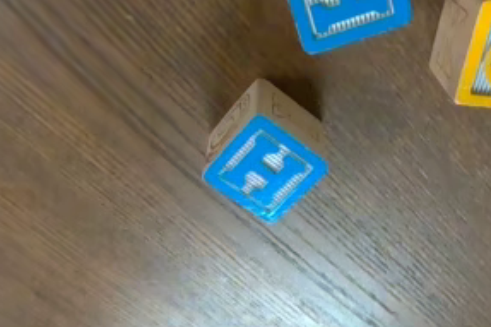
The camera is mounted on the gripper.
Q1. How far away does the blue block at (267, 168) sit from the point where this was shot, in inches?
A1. 6.9 inches, roughly.

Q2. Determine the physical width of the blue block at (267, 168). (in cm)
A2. 2.9 centimeters wide.

